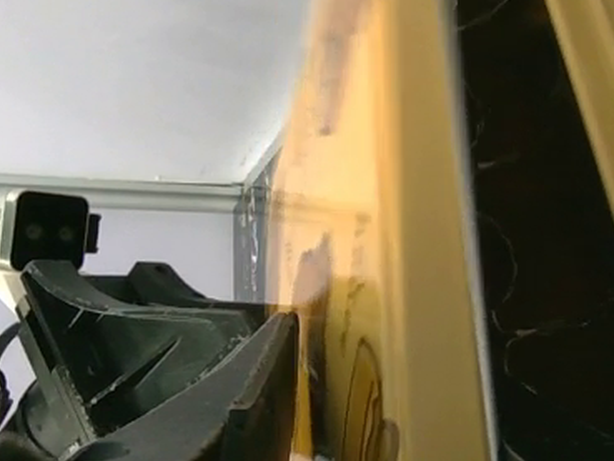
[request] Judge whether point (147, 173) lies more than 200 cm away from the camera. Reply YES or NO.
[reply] NO.
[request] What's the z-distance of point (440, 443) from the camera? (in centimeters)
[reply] Its depth is about 7.0 cm.
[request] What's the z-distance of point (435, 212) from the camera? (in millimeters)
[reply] Close to 81 mm.
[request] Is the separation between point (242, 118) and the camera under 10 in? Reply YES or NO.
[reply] NO.
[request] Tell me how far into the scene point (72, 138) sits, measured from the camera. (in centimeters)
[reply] Somewhere near 66.3 cm.
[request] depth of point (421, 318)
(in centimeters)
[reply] I'd say 7.7 cm.
